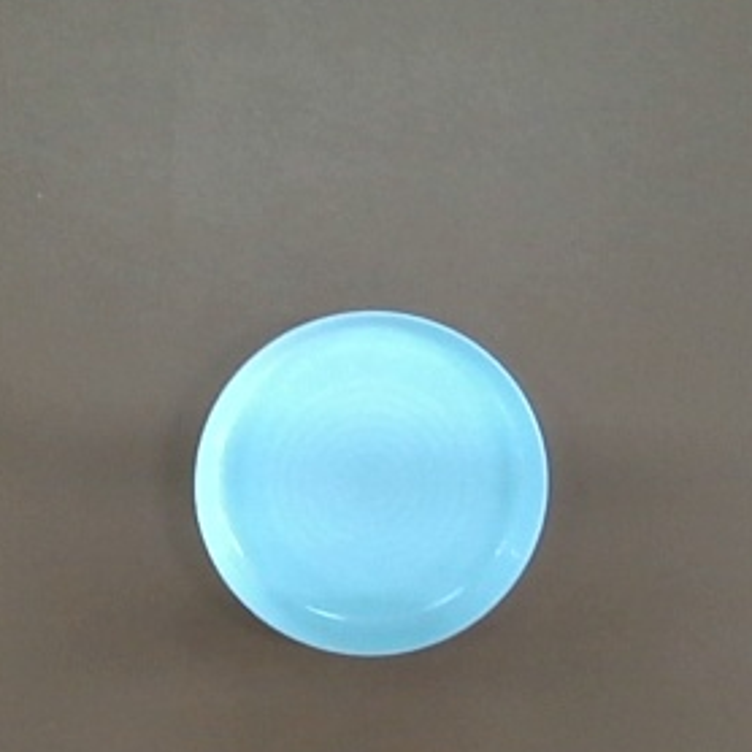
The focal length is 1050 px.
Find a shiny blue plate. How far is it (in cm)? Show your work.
Location: (371, 469)
Edges: (196, 482), (547, 482)
Size in pixels = 547 − 196 = 351 px
True size ≈ 18.4 cm
Distance from the camera = focal length × true size ÷ size in pixels = 1050 × 18.4 ÷ 351 = 55.0 cm
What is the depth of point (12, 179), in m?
0.534
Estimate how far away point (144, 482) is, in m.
0.572
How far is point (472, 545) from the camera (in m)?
0.570
